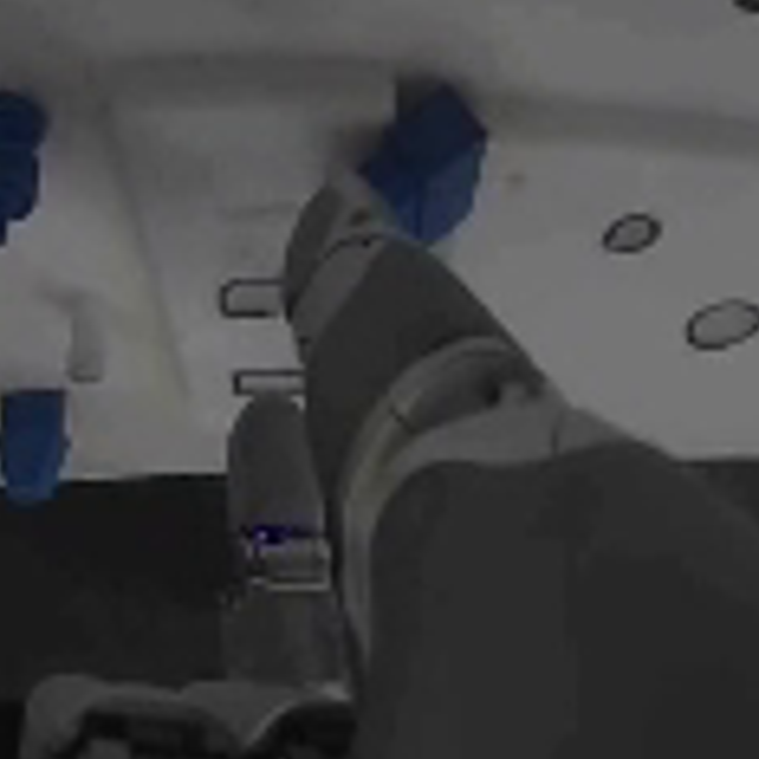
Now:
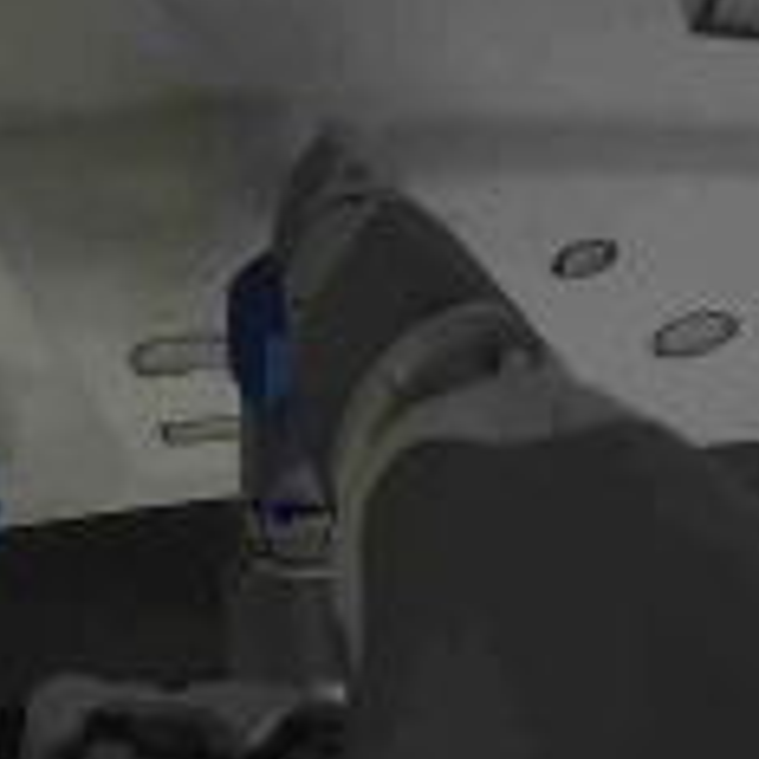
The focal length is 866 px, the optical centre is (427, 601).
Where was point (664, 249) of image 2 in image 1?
[699, 237]
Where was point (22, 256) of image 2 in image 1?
[136, 177]
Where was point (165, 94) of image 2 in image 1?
[284, 37]
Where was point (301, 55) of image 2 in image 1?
[404, 15]
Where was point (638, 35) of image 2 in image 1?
[690, 14]
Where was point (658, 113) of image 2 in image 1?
[702, 101]
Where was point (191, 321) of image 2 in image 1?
[276, 262]
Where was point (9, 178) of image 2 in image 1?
[139, 97]
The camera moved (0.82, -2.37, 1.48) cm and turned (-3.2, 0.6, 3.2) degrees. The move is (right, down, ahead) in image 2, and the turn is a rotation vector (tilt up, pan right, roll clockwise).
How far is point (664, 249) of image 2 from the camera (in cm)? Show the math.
In image 1: (699, 237)
Lens distortion: too large to triangulate
Depth ≈ 16.6 cm
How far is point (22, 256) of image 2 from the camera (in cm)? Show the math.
In image 1: (136, 177)
Lens distortion: too large to triangulate
Depth ≈ 13.8 cm
